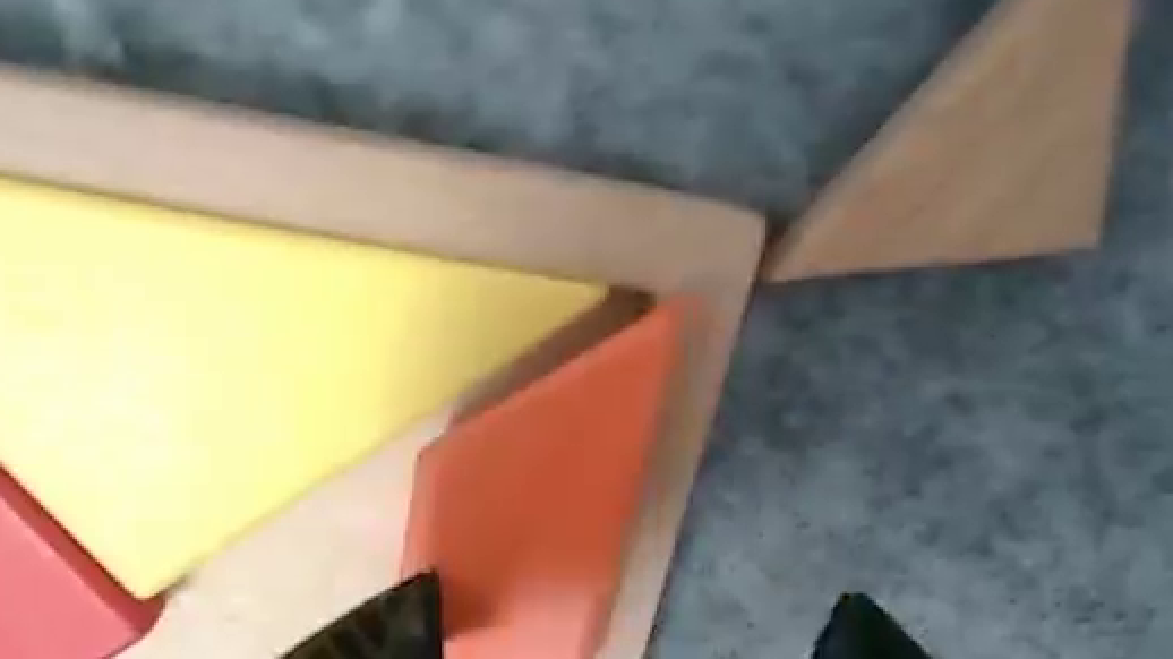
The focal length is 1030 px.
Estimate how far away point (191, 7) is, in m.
0.106
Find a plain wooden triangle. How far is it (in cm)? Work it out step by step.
Pixel: (986, 127)
Edges: (933, 71), (1102, 226)
Apparent size = √((1102 - 933)² + (226 - 71)²) = 229 px
True size ≈ 2.3 cm
Distance = focal length × true size / apparent size = 1030 × 2.3 / 229 = 10.3 cm
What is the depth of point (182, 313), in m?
0.111
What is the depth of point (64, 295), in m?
0.112
